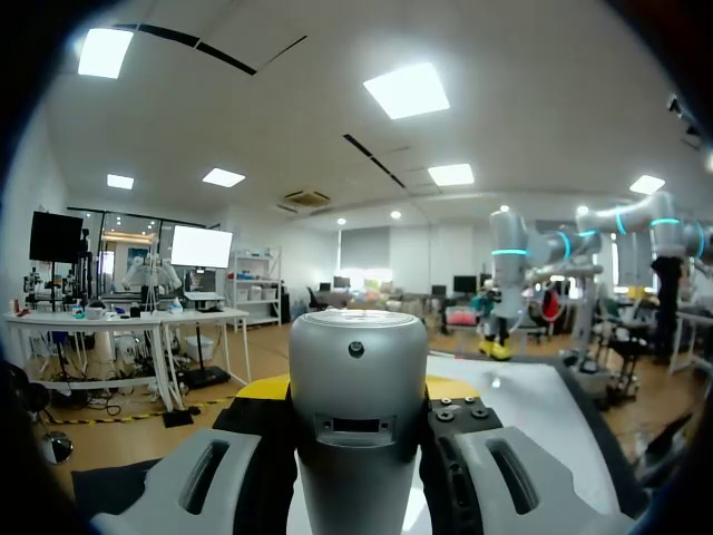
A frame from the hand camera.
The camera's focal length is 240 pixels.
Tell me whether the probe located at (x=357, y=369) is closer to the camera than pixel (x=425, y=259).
Yep
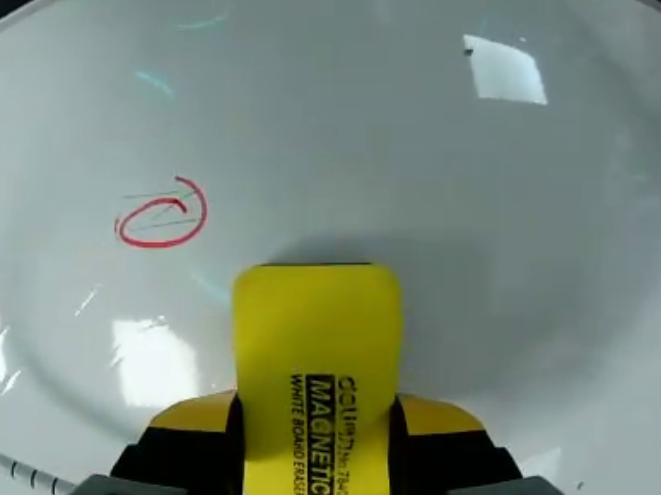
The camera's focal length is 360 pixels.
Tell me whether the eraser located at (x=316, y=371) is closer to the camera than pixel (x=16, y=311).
Yep
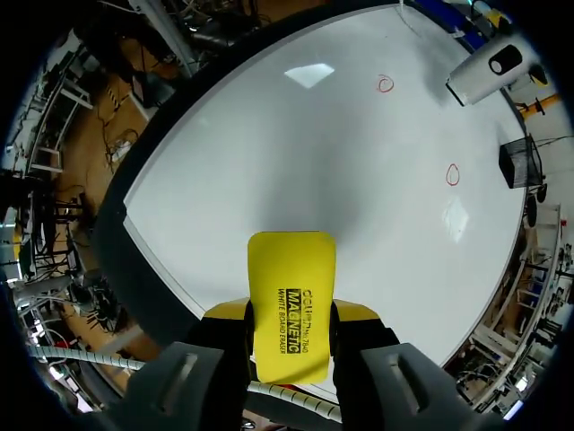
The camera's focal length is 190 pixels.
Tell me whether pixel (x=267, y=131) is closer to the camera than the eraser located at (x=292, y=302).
Nope
